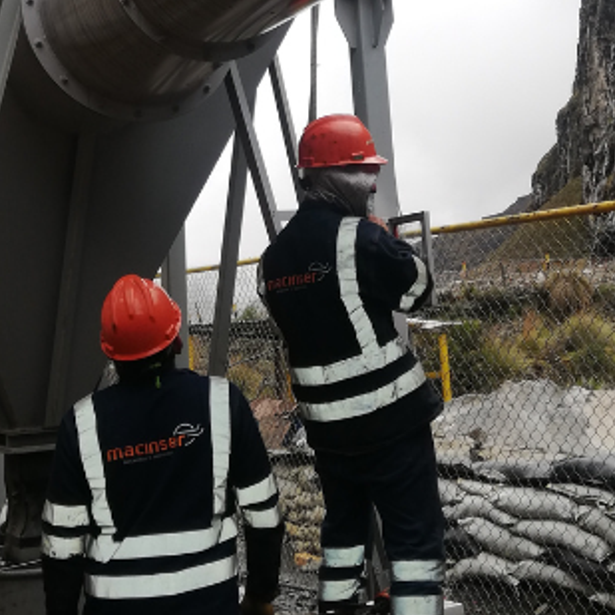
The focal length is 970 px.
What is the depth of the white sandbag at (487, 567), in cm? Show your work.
Endpoints: (446, 575), (518, 580)
Real span ≈ 36.8 cm
Apparent span = √((518 − 446)² + (580 − 575)²) = 72 px
Depth = focal length × real span ÷ apparent span = 970 × 36.8 ÷ 72 = 495.8 cm
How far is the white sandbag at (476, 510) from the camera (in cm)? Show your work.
Endpoints: (443, 510), (517, 520)
Real span ≈ 39.5 cm
Apparent span = √((517 − 443)² + (520 − 510)²) = 75 px
Depth = focal length × real span ÷ apparent span = 970 × 39.5 ÷ 75 = 510.9 cm
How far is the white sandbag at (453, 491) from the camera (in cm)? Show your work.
Endpoints: (438, 493), (466, 493)
Real span ≈ 15.6 cm
Apparent span = 466 − 438 = 28 px
Depth = focal length × real span ÷ apparent span = 970 × 15.6 ÷ 28 = 540.4 cm
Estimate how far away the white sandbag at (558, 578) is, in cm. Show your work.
Endpoints: (513, 571), (592, 589)
Real span ≈ 39.4 cm
Apparent span = √((592 − 513)² + (589 − 571)²) = 81 px
Depth = focal length × real span ÷ apparent span = 970 × 39.4 ÷ 81 = 471.8 cm
